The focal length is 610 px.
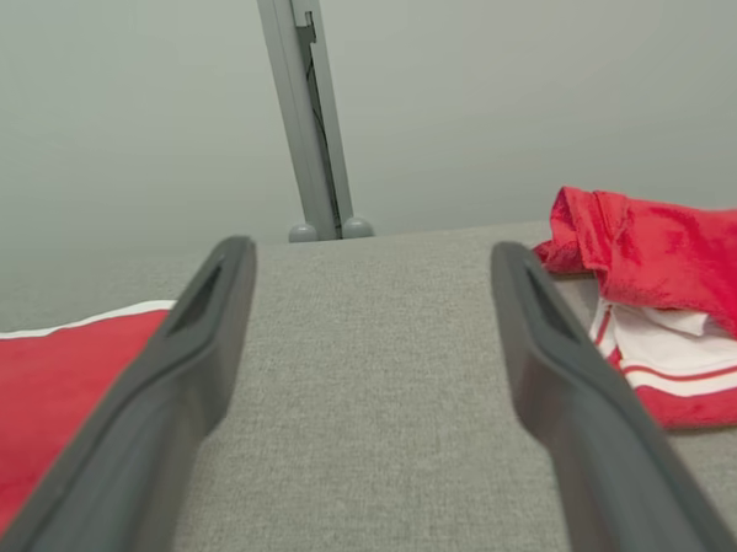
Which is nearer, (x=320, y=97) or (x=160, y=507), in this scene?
(x=160, y=507)

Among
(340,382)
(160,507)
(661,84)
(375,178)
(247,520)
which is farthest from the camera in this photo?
(375,178)

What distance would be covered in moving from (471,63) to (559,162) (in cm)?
16.1

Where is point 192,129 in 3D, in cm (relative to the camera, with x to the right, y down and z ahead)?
(-21.6, -18.2, 73.4)

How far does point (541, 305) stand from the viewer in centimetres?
9.4

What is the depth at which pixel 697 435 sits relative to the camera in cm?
25.8

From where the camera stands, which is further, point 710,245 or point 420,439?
point 710,245

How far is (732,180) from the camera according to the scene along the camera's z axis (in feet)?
2.278

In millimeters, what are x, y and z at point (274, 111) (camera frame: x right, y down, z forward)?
(-112, -200, 711)

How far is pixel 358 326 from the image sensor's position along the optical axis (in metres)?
0.358

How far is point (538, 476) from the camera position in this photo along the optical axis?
9.87 inches

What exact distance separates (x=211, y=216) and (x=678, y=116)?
58.4cm

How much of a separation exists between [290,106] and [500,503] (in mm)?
570

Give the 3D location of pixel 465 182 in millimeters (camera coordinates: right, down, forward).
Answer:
(120, -118, 735)

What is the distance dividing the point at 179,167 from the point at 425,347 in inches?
21.31

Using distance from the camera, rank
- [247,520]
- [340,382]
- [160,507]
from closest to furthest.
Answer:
[160,507]
[247,520]
[340,382]

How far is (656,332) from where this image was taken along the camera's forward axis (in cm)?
30.0

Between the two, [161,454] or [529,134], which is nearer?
[161,454]

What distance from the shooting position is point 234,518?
0.832ft

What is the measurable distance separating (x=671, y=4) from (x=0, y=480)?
0.690 meters

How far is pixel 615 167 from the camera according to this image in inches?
27.72

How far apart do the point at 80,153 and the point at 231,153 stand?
20.0 centimetres

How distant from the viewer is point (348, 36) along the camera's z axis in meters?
0.658
